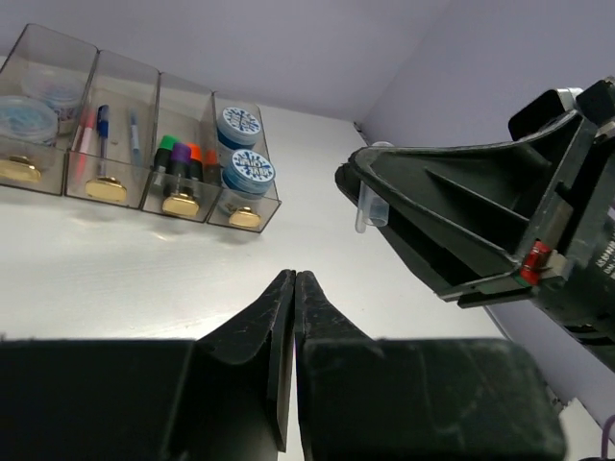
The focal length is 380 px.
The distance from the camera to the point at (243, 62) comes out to 66.7 cm.
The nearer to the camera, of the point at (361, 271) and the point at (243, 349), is the point at (243, 349).
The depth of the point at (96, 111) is 50.5 cm.
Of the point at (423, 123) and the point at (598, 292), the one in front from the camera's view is the point at (598, 292).
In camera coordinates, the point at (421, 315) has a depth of 58.3 cm.
